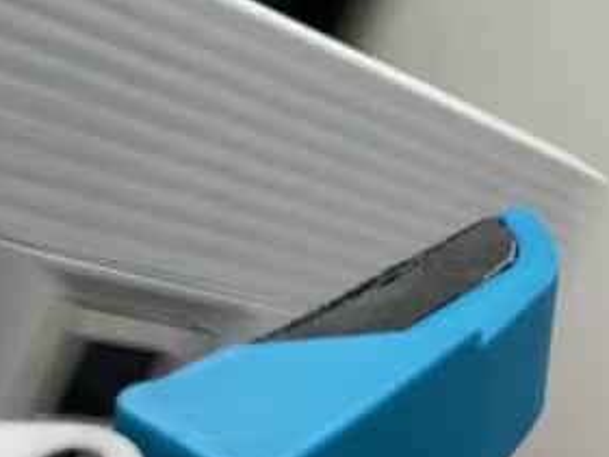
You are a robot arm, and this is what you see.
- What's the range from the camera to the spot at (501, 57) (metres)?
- 0.926 metres
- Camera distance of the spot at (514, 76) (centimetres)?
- 91.4 centimetres
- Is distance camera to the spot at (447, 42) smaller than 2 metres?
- Yep
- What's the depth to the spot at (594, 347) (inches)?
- 32.8 inches
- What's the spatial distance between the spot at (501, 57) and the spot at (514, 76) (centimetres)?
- 2.6 centimetres
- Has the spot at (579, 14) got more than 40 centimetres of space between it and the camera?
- Yep
